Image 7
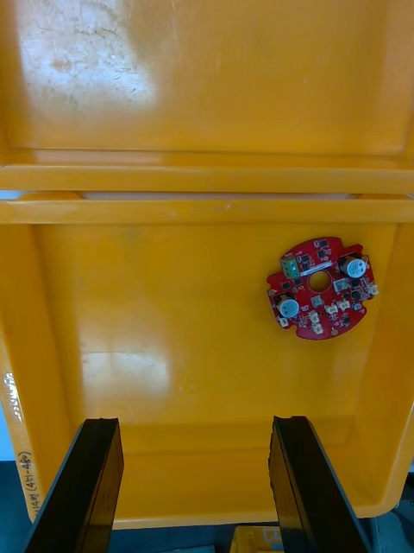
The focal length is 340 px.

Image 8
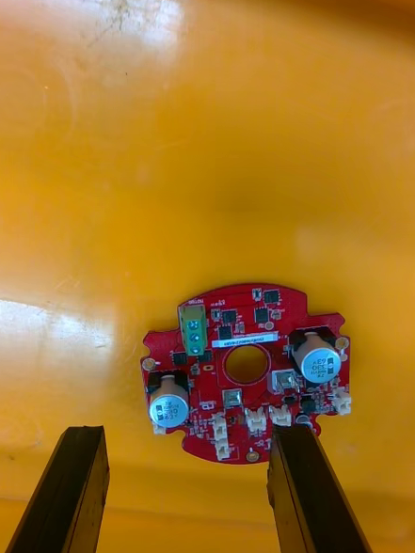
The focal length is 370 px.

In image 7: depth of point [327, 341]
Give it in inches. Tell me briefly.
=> Somewhere near 12.8 inches.
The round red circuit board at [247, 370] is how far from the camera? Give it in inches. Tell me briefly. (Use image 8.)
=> It's about 6.6 inches away.
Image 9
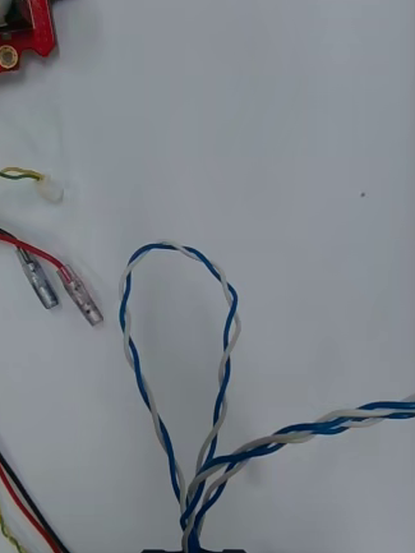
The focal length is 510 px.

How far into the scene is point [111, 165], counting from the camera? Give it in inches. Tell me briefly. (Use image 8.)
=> I'd say 5.0 inches.
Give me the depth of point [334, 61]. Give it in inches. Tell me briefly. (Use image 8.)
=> 4.7 inches or so.
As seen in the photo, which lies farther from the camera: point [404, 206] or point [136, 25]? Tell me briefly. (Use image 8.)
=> Point [404, 206] is further away.
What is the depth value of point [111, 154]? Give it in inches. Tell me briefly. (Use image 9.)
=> I'd estimate 6.3 inches.
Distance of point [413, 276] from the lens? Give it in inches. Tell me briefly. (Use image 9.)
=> Depth: 6.3 inches.
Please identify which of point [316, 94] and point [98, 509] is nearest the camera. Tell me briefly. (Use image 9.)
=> Point [316, 94] is nearer the lens.
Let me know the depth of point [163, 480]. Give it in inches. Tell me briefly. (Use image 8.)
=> 8.1 inches from the camera.
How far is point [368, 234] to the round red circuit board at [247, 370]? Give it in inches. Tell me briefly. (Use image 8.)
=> Roughly 3.1 inches.
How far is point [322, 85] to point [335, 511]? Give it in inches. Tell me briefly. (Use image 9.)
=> I'd say 5.7 inches.
